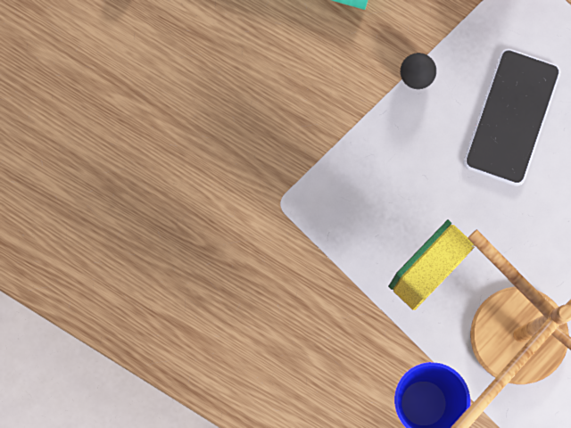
Query: What is the distance between the camera and the phone at (512, 117)?
(A) 2.4 feet
(B) 1.2 feet
(C) 4.9 feet
Result: C
Query: If you stretched a string from the phone at (512, 117) straight to the point at (83, 140), how long would it be?
(A) 1.1 feet
(B) 1.5 feet
Result: B
Query: which one is more distant the sponge at (431, 265) or the point at (546, 63)
(A) the sponge at (431, 265)
(B) the point at (546, 63)
Result: B
Query: How far is the ball at (417, 70) from where the picture was taken?
(A) 4.8 feet
(B) 9.4 feet
Result: A
Query: If I drew a straight line from the ball at (417, 70) to the cup at (431, 396), how long would it be?
(A) 4.6 feet
(B) 8.8 feet
(C) 1.2 feet
(D) 2.4 feet
Result: C
Query: Need depth of the cup at (431, 396) from the camera.
(A) 1.0 feet
(B) 0.5 feet
(C) 2.1 feet
(D) 4.2 feet
Result: D
Query: From this vantage point, how far off is the point at (523, 157)?
(A) 10.7 feet
(B) 4.9 feet
(C) 7.2 feet
Result: B
